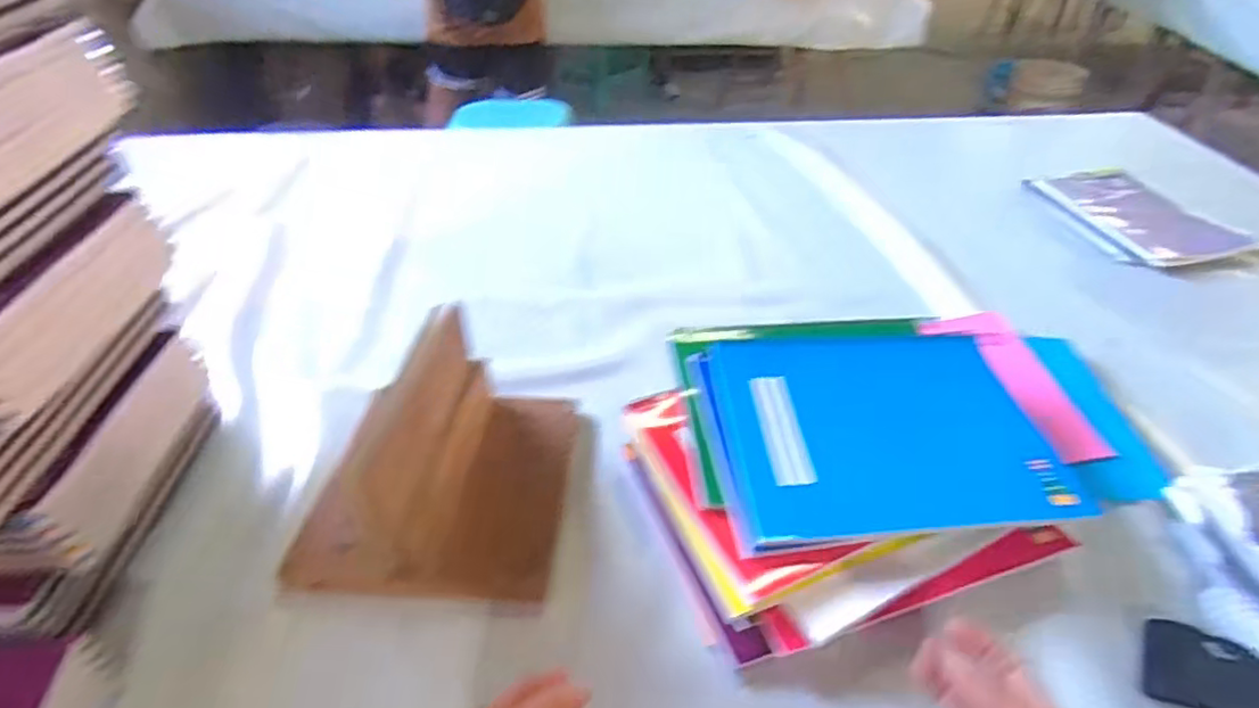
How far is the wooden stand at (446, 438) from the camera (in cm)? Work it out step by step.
Endpoints: (284, 555), (554, 555)
Real size: about 21.5 cm
Size in the image = 554 - 284 = 270 px
Focal length: about 690 px
Distance from the camera = focal length * real size / size in the image = 690 * 21.5 / 270 = 54.9 cm
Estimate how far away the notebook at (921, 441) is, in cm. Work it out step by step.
Endpoints: (725, 506), (1078, 474)
Real size: about 29.2 cm
Size in the image = sqrt((1078 - 725)^2 + (506 - 474)^2) = 354 px
Distance from the camera = focal length * real size / size in the image = 690 * 29.2 / 354 = 56.9 cm
